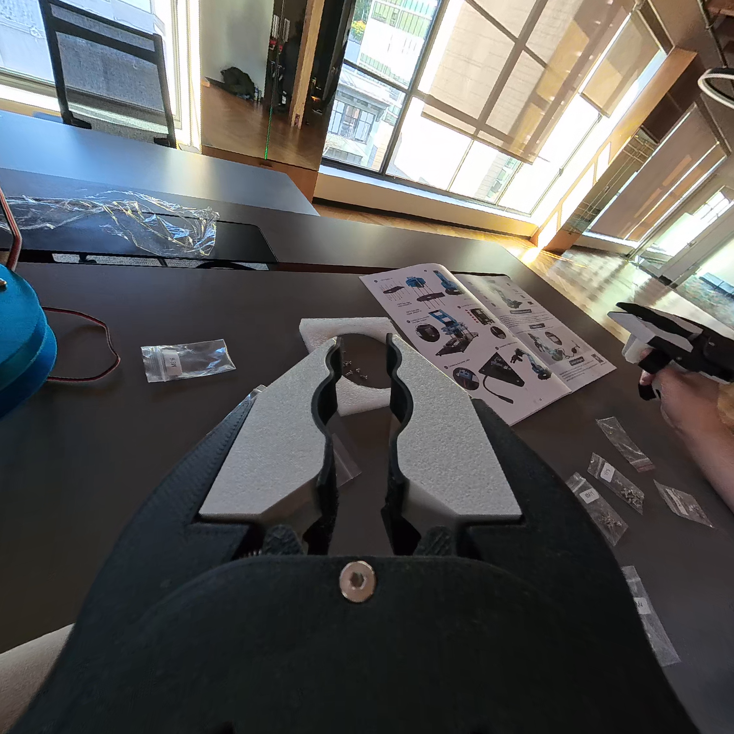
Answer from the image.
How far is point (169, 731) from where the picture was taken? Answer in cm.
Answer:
Approximately 4 cm
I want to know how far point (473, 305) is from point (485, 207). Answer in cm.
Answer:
Approximately 536 cm
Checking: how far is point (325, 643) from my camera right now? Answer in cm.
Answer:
Approximately 4 cm
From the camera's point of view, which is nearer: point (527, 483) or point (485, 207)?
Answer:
Point (527, 483)
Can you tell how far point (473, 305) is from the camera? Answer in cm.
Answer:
Approximately 48 cm
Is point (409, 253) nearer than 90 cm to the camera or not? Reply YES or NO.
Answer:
YES
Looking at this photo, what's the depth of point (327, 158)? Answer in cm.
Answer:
Approximately 337 cm
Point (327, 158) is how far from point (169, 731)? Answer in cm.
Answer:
Approximately 409 cm
